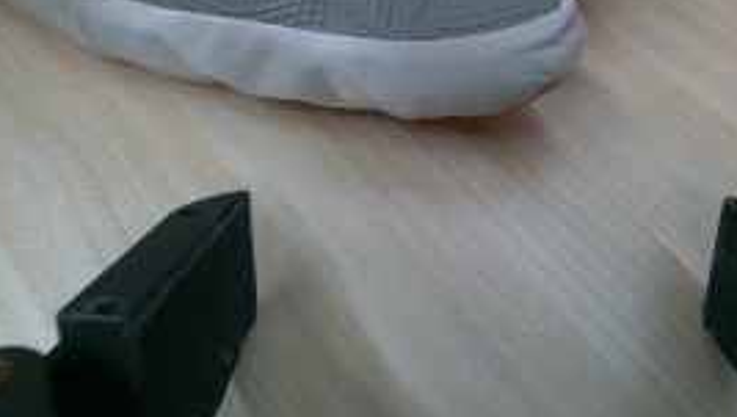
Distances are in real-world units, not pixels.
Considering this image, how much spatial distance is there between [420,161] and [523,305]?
0.033 m

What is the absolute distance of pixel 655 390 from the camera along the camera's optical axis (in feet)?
0.313

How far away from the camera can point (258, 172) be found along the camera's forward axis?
0.385 feet

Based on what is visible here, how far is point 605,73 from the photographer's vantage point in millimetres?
119

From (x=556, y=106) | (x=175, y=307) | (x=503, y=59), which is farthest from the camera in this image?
(x=556, y=106)

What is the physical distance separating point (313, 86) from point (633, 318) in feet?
0.230

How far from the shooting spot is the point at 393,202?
4.43 inches

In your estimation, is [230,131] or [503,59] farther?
[230,131]

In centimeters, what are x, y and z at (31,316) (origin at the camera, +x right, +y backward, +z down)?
(-5.8, -11.0, 1.9)

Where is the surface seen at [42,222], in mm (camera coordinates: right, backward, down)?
(-60, -117, 2)

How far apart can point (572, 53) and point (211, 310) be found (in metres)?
0.070

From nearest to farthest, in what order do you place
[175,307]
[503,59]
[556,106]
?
[175,307] → [503,59] → [556,106]

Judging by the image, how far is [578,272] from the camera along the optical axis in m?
0.104

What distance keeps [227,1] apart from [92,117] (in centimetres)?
4.0

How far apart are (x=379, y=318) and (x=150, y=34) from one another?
6.8 centimetres

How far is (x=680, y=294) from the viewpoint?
0.332 ft

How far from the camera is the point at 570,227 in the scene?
0.353 ft

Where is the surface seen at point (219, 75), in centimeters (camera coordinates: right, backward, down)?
(-2.9, -11.8, -2.6)

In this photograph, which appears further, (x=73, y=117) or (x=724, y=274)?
(x=73, y=117)

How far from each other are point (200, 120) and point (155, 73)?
0.052 feet

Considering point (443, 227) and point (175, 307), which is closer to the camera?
point (175, 307)

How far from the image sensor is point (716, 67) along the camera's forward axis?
0.387 feet

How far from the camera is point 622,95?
11.7 cm
